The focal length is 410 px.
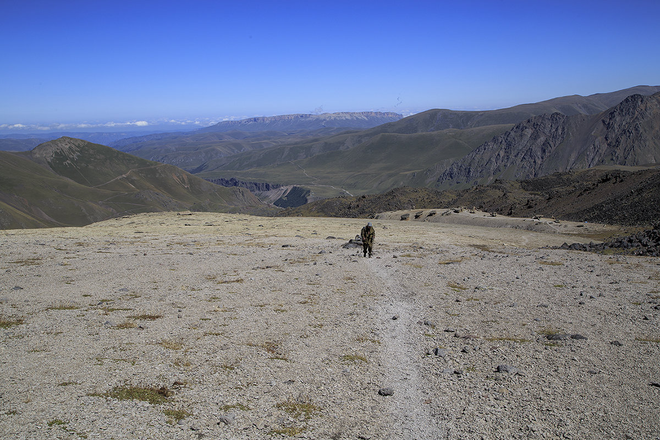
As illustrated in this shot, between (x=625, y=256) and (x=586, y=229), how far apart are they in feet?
76.5

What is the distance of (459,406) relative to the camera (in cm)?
1027

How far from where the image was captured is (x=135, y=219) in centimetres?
6656

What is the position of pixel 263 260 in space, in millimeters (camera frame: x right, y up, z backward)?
(-4796, -2901, -29641)

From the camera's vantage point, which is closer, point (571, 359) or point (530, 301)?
point (571, 359)

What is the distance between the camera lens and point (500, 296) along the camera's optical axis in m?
19.6

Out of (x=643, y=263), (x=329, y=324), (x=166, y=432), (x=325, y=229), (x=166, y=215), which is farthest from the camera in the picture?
(x=166, y=215)

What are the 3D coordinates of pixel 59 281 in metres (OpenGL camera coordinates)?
(-14.23, -3.25, -21.70)

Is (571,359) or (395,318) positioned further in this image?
(395,318)

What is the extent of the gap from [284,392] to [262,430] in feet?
5.38

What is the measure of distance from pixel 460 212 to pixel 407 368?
6286 cm

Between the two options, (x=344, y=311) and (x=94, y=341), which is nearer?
(x=94, y=341)

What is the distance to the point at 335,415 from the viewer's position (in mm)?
9828

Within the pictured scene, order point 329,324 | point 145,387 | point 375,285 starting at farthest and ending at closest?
point 375,285 > point 329,324 > point 145,387

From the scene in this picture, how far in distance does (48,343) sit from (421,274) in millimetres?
18386

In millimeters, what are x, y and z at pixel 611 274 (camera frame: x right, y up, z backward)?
(15838, -3081, -23250)

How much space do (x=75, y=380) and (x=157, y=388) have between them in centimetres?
226

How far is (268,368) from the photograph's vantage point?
39.6 ft

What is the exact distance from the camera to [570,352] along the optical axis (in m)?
13.0

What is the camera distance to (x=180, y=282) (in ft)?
73.4

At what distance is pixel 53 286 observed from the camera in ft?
67.6

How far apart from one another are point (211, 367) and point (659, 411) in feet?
37.3

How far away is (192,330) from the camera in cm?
1490
